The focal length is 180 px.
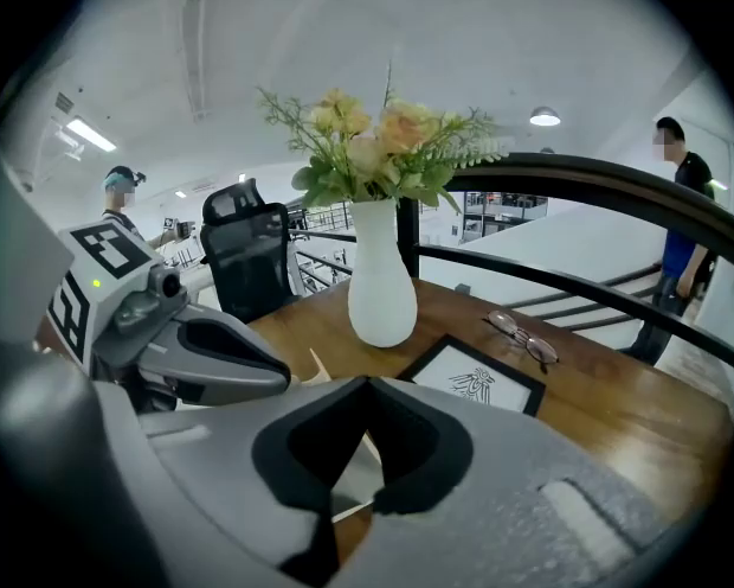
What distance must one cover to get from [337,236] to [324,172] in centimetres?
73.8

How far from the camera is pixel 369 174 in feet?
0.475

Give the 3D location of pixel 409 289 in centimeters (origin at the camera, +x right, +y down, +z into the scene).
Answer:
(5.4, -0.5, 22.4)

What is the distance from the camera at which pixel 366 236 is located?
200 millimetres

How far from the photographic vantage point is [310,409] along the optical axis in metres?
0.062

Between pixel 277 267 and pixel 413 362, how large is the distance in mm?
788

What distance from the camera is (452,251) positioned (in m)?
0.435

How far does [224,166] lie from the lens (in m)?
2.978

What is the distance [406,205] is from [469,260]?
229 mm

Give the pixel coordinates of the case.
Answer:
(346, 467)

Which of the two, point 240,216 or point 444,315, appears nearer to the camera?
point 444,315

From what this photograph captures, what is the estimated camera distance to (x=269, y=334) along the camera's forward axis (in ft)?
1.054

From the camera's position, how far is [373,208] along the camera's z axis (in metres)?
0.177

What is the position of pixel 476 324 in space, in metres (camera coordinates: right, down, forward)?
(0.186, 0.052, 0.273)

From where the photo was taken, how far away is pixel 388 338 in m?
0.236

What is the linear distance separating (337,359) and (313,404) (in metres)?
0.197

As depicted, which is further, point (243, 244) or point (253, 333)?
point (243, 244)

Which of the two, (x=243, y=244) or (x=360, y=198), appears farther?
(x=243, y=244)
